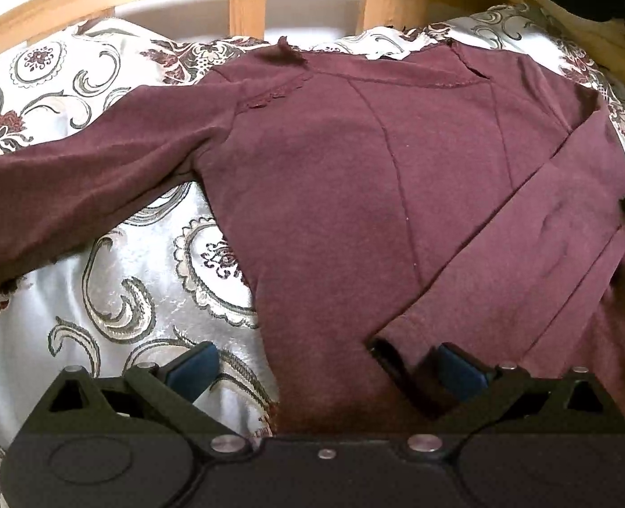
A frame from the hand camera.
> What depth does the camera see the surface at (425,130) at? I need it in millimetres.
It's roughly 258 millimetres from the lens.
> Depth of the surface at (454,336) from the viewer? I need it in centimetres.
That's 15.6 centimetres.
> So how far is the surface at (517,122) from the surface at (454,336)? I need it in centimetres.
Just about 26.0 centimetres.
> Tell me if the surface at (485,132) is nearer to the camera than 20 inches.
yes
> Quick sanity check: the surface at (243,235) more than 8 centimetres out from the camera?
yes
